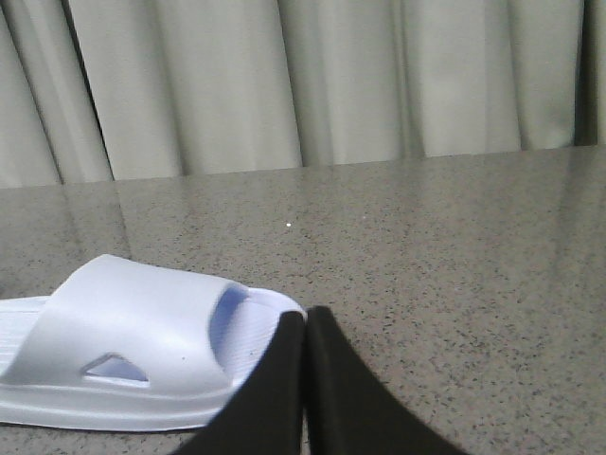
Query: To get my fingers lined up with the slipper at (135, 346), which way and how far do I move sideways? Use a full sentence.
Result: The left-right offset of the slipper at (135, 346) with respect to the end effector is 3 inches left.
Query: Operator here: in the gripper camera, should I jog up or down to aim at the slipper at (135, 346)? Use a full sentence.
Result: In the wrist camera image, pointing straight at the slipper at (135, 346) requires the gripper to move down.
